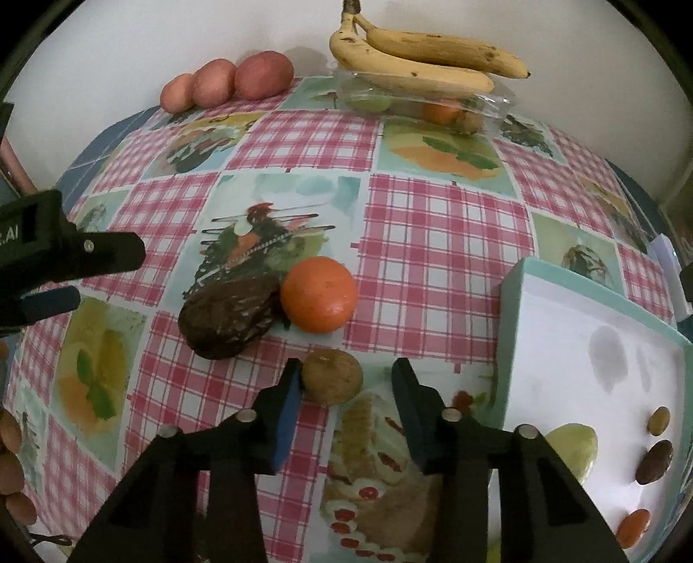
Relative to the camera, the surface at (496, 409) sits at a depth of 3.8 in.
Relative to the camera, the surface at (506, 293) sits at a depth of 5.0 in.
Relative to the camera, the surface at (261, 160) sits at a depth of 7.5 in.
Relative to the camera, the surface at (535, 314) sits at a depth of 5.2 in.
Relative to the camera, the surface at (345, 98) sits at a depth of 8.3 in.
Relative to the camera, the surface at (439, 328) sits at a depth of 5.3 in.
